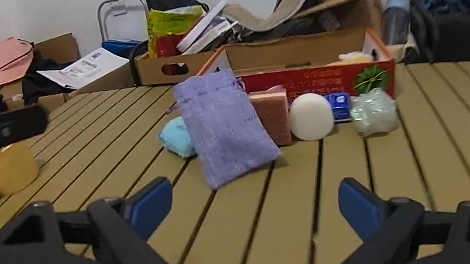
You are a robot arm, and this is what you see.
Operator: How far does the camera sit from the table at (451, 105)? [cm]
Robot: Roughly 44.7 centimeters.
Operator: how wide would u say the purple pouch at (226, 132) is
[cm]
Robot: Looks like 8.7 centimeters.
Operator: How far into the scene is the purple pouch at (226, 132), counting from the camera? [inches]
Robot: Roughly 15.2 inches.
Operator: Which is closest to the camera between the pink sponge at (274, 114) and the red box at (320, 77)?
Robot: The pink sponge is in front.
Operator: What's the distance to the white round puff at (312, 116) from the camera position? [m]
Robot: The depth is 0.431 meters.
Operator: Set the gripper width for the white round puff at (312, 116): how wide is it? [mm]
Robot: About 62 millimeters across.
